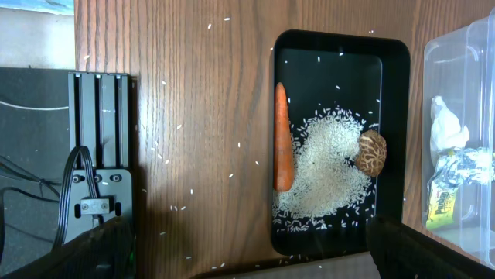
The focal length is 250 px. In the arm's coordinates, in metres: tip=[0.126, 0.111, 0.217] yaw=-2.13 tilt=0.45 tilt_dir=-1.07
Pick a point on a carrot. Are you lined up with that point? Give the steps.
Carrot: pixel (284, 155)
Where the gripper would land: (207, 154)
Offset right in the picture ≈ 0.092 m
Offset up in the picture ≈ 0.001 m
Picture right, in the arm's axes = (cos(yaw), sin(yaw)) = (cos(-2.13), sin(-2.13)) = (-0.531, -0.848)
Picture up, in the arm's axes = (-sin(yaw), cos(yaw)) = (0.848, -0.531)
Move = offset right × picture right + offset up × picture up = 0.092 × (-0.531, -0.848) + 0.001 × (0.848, -0.531) = (-0.048, -0.079) m
Goal = tip + move = (0.126, 0.111) + (-0.048, -0.079) = (0.078, 0.032) m
Distance to move = √((-0.048)² + (-0.079)²) = 0.092 m
Lined up (within 0.02 m)? 0.092 ≥ 0.02, so no
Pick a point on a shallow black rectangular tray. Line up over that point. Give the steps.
Shallow black rectangular tray: pixel (363, 65)
Where the gripper would land: (207, 154)
Offset right in the picture ≈ 0.214 m
Offset up in the picture ≈ 0.121 m
Picture right, in the arm's axes = (cos(yaw), sin(yaw)) = (cos(-2.13), sin(-2.13)) = (-0.531, -0.848)
Picture up, in the arm's axes = (-sin(yaw), cos(yaw)) = (0.848, -0.531)
Move = offset right × picture right + offset up × picture up = 0.214 × (-0.531, -0.848) + 0.121 × (0.848, -0.531) = (-0.011, -0.246) m
Goal = tip + move = (0.126, 0.111) + (-0.011, -0.246) = (0.115, -0.135) m
Distance to move = √((-0.011)² + (-0.246)²) = 0.246 m
Lined up before the move (within 0.02 m)? 0.246 ≥ 0.02, so no
